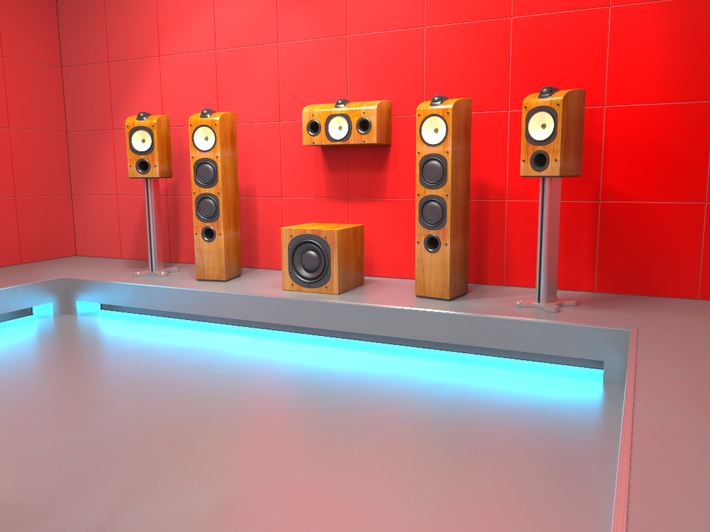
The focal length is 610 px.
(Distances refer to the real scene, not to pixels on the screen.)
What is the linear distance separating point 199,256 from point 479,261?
1.71 m

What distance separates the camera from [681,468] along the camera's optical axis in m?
1.39

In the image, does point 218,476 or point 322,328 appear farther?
point 322,328

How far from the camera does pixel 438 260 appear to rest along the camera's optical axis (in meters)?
3.19

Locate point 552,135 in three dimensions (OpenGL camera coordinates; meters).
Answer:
(0.91, 0.60, -2.83)

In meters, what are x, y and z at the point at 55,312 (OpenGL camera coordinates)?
(-1.94, -0.30, -3.99)

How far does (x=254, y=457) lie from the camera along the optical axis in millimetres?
2008

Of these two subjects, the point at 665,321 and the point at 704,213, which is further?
the point at 704,213

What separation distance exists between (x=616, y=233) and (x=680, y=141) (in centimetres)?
55

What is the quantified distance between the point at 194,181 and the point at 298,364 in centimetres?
144

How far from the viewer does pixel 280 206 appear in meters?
4.17

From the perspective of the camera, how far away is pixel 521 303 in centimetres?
303

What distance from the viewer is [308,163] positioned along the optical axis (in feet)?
13.2

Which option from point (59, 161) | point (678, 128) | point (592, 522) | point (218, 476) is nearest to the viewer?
point (592, 522)

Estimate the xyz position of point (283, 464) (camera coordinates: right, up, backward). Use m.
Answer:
(-0.23, -0.63, -1.96)

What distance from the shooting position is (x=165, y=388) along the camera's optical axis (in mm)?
2651

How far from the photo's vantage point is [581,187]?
334 centimetres

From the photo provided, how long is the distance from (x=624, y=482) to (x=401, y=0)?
308cm

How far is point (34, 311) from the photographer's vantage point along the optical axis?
4047 millimetres

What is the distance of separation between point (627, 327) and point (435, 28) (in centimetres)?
202

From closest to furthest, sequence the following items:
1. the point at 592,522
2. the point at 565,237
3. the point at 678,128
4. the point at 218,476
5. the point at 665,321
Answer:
1. the point at 592,522
2. the point at 218,476
3. the point at 665,321
4. the point at 678,128
5. the point at 565,237

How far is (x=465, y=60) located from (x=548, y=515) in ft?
8.58

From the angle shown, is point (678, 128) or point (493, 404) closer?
point (493, 404)
